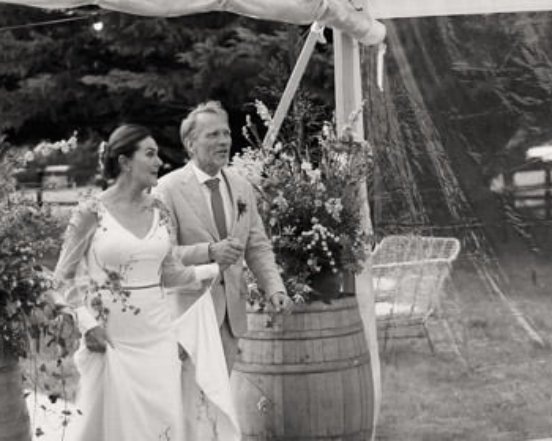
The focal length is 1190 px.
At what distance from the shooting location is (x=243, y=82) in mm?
12570

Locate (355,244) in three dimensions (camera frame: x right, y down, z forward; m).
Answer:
(0.39, 0.12, 5.99)

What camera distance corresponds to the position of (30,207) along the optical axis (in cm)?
424

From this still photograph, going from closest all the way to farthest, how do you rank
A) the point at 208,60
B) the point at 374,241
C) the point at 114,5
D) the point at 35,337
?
the point at 35,337 < the point at 114,5 < the point at 374,241 < the point at 208,60

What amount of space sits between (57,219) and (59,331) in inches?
16.2

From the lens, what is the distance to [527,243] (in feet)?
24.0

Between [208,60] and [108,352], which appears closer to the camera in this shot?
[108,352]

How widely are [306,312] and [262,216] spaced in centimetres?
58

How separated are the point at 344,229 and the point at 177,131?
695 cm

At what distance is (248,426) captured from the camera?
5.87 meters

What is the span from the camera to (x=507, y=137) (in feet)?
23.9

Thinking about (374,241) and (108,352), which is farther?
(374,241)

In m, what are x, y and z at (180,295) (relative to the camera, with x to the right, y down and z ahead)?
(-0.43, 0.34, 5.40)

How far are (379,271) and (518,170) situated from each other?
1086 mm

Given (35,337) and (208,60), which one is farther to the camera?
(208,60)

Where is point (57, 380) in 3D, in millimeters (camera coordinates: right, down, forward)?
(-831, 610, 4484)

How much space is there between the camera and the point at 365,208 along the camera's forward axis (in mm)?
6223

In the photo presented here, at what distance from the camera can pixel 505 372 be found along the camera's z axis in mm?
7262

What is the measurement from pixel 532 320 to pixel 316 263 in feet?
6.65

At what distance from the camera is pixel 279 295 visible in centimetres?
530

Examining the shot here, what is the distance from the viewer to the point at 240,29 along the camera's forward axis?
12.4 m

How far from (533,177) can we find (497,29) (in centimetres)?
92

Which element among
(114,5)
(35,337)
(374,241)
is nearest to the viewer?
(35,337)
